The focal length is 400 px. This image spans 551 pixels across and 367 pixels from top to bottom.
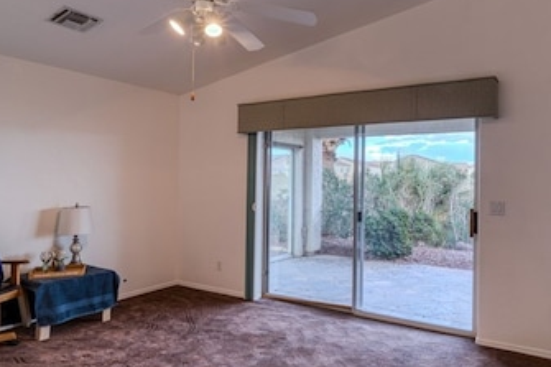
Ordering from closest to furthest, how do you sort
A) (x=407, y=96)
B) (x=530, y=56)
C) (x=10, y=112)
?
(x=530, y=56) < (x=407, y=96) < (x=10, y=112)

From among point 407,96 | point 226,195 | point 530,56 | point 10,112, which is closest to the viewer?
point 530,56

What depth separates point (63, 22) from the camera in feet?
11.7

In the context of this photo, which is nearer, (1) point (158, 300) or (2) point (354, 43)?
(2) point (354, 43)

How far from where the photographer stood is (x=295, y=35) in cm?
398

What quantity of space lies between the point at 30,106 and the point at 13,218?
1.08 metres

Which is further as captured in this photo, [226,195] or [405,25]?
[226,195]

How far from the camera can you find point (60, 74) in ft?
14.8

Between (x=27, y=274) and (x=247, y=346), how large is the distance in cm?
223

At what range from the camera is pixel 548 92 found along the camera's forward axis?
2891 millimetres

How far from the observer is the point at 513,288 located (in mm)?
3071

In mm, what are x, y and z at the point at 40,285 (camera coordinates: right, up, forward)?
(-1950, -874, 3832)

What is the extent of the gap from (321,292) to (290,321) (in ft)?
2.48

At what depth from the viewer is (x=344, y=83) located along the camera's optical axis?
4.04m

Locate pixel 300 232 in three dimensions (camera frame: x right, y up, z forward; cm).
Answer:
(36, -61, 501)

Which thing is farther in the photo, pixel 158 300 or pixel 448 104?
pixel 158 300

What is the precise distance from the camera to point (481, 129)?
3.24 metres

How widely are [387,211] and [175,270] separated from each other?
3021mm

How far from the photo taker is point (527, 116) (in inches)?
118

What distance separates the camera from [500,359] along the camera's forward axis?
9.63ft

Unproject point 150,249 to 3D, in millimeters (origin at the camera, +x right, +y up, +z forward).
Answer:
(-1476, -817, 5317)

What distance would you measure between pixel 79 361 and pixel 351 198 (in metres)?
2.75

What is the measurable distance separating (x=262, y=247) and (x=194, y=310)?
1004 mm
